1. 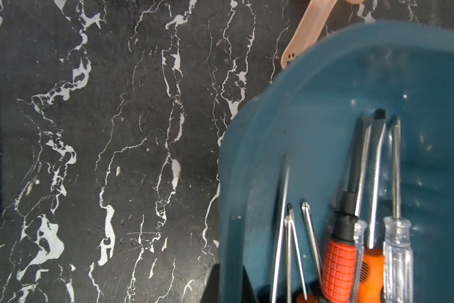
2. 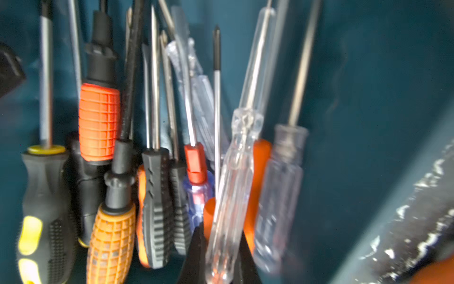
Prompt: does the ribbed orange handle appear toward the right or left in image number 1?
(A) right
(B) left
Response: A

